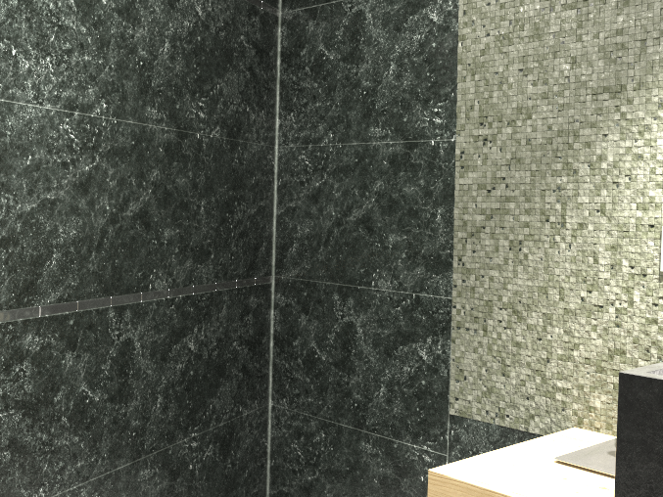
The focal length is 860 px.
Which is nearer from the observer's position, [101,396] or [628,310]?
[628,310]

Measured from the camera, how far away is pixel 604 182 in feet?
8.04

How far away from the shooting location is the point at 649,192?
2331 mm

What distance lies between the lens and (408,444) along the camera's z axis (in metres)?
3.11

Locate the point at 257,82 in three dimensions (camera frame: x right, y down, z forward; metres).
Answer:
(-0.29, -0.67, 3.54)

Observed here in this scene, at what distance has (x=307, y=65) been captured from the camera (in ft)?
11.6

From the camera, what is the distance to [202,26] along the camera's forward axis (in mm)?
3172

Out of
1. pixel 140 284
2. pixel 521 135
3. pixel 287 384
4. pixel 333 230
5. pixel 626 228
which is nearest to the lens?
pixel 626 228

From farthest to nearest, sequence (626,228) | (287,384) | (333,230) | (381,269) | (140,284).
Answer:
(287,384), (333,230), (381,269), (140,284), (626,228)

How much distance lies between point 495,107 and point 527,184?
29 centimetres

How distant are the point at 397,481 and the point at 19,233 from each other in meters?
1.56

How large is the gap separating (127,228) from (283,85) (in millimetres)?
1121

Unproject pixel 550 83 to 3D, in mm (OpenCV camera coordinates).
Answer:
(680, -516, 2595)

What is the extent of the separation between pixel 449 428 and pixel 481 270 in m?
0.57

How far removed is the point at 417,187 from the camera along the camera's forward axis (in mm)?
3061

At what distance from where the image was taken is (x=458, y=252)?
9.54 feet

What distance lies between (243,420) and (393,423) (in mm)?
700

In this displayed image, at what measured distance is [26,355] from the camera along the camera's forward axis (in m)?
2.49

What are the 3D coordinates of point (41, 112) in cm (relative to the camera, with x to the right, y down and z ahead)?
(-78, -37, 249)

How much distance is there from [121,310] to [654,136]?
5.66ft

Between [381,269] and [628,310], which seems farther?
[381,269]

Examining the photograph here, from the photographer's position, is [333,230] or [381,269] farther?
[333,230]

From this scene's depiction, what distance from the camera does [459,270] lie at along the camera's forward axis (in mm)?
2905
